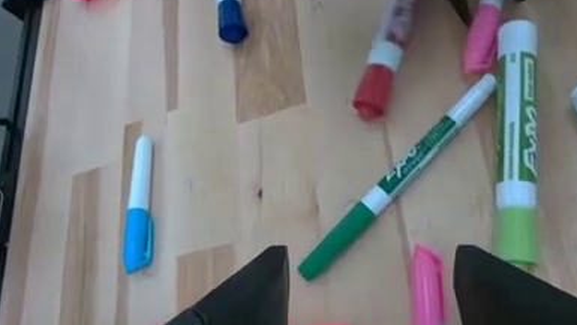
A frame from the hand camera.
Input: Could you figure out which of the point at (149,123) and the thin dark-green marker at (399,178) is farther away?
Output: point at (149,123)
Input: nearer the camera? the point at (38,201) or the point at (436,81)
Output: point at (436,81)
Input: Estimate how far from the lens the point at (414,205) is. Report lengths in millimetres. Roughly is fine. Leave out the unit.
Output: 232
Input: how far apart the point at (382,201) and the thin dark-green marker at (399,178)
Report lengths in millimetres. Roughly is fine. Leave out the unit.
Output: 13
